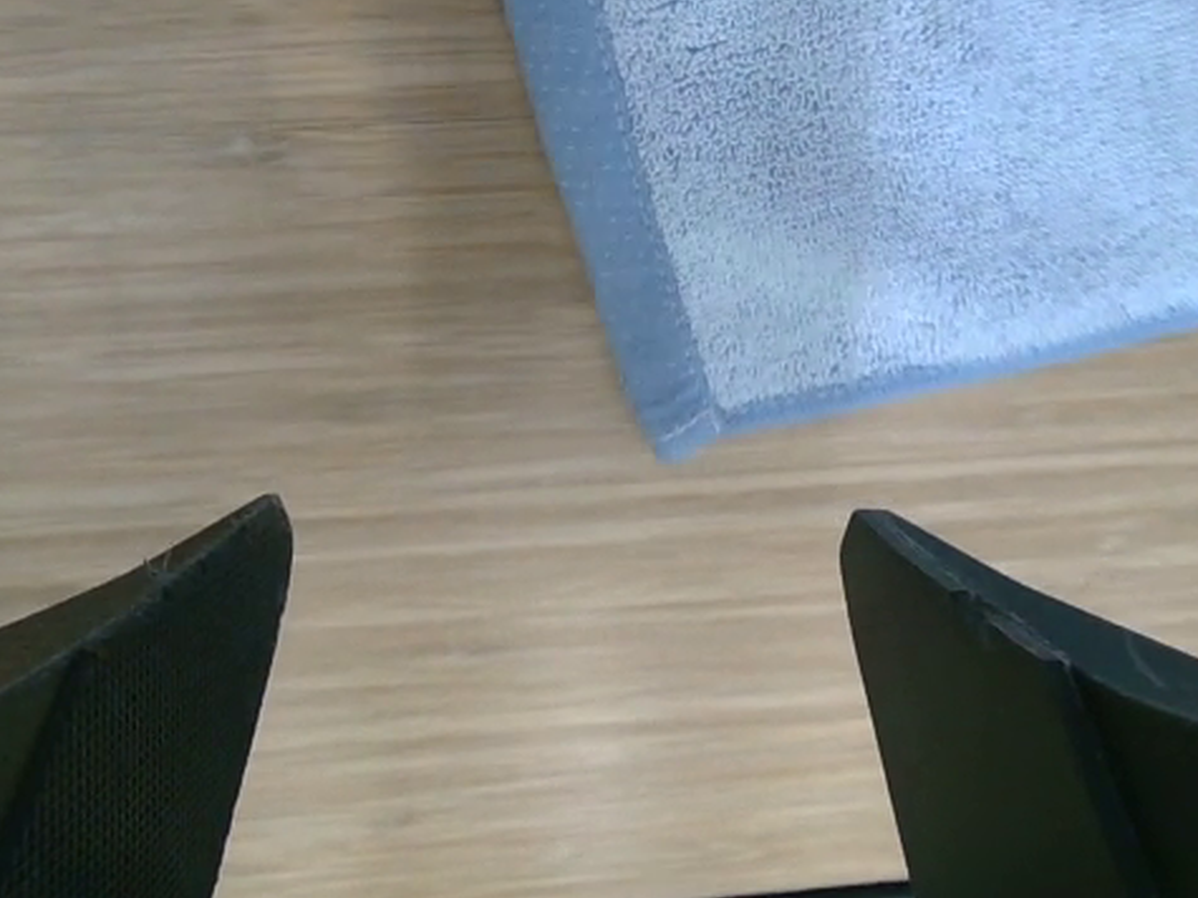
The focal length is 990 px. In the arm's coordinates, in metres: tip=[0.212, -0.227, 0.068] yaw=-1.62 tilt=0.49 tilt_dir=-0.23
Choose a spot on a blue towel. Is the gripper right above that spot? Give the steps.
Blue towel: at (924, 89)
Spot straight below the gripper: (551, 397)
Offset right in the picture ≈ 0.068 m
Offset up in the picture ≈ 0.059 m
Picture right, in the arm's axes = (cos(yaw), sin(yaw)) = (cos(-1.62), sin(-1.62)) = (-0.049, -0.999)
Picture up, in the arm's axes = (-sin(yaw), cos(yaw)) = (0.999, -0.049)
Move = offset right × picture right + offset up × picture up = 0.068 × (-0.049, -0.999) + 0.059 × (0.999, -0.049) = (0.056, -0.071) m
Target = tip + move = (0.212, -0.227) + (0.056, -0.071) = (0.268, -0.298) m
Length of the move = √(0.056² + (-0.071)²) = 0.090 m
Lined up (within 0.02 m)? 0.090 ≥ 0.02, so no
